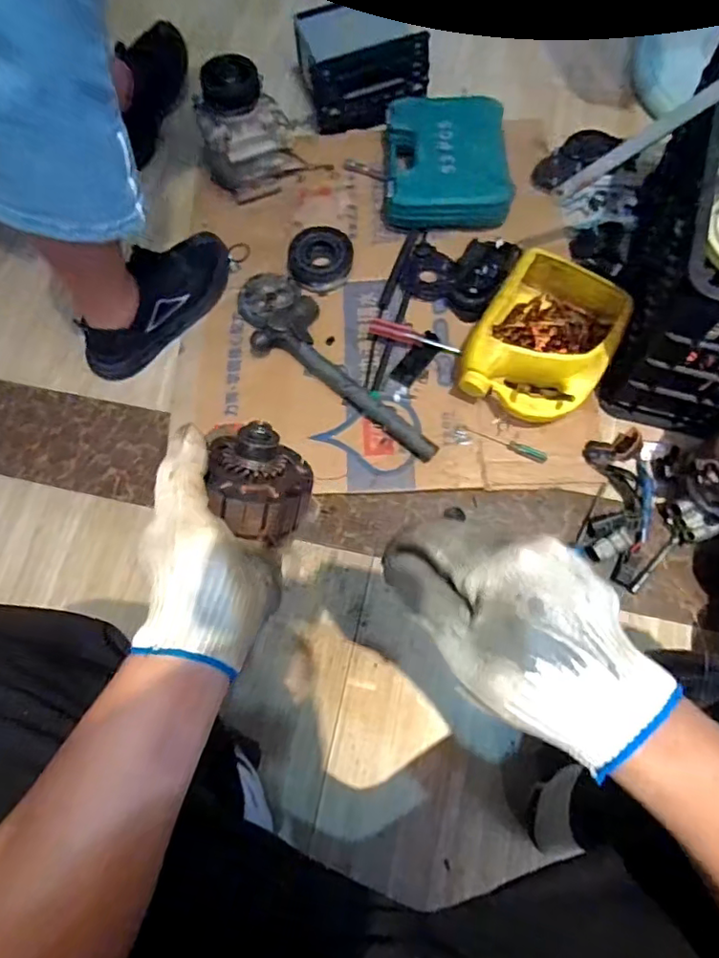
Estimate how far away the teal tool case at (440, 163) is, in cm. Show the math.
Endpoints: (454, 97), (454, 230)
True size ≈ 22.5 cm
Apparent size = 230 - 97 = 133 px
Focal length ≈ 570 px
Depth = focal length · true size / apparent size = 570 · 22.5 / 133 = 96.4 cm
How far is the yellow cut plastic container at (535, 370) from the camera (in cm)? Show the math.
Endpoints: (580, 267), (506, 414)
True size ≈ 23.4 cm
Apparent size = √((580 - 506)² + (414 - 267)²) = 165 px
Depth = focal length · true size / apparent size = 570 · 23.4 / 165 = 80.8 cm
